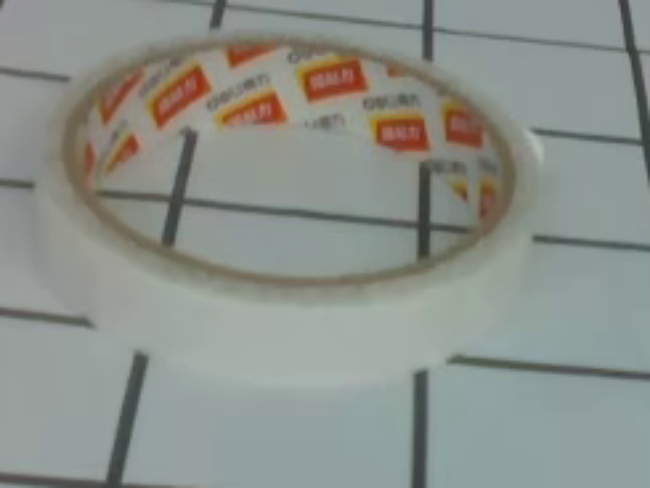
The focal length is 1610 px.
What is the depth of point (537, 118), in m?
0.339
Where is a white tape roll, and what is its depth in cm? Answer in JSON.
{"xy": [256, 327], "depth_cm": 25.8}
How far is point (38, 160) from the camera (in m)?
0.304
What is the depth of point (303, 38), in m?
0.316
